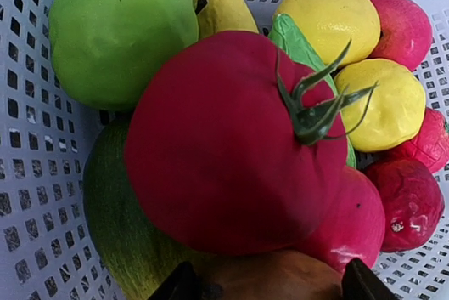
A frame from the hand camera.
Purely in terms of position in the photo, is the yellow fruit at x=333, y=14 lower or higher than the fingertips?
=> In the photo, the yellow fruit at x=333, y=14 appears higher than the fingertips.
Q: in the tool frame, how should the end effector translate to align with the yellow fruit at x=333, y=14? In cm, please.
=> That's 4.1 cm to the right and 7.9 cm up.
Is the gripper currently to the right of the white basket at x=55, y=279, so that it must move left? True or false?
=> True.
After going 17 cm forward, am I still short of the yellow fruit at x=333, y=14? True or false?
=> False.
